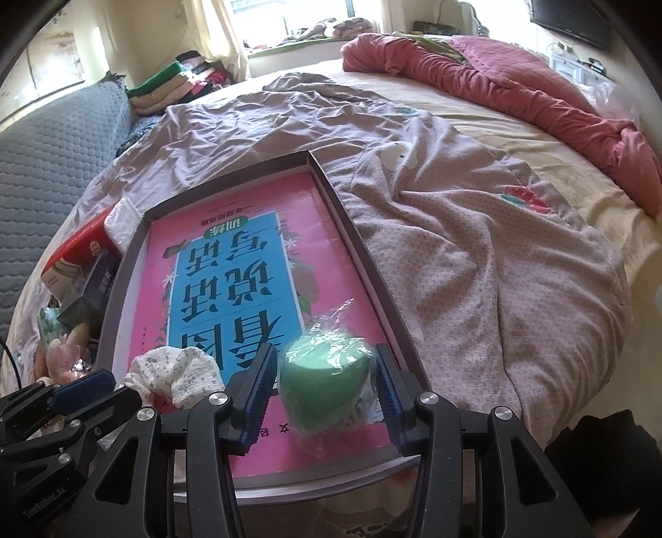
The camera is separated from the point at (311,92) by 505 millimeters.
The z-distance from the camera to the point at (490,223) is 174 millimeters.
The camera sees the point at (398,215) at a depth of 206 millimeters.
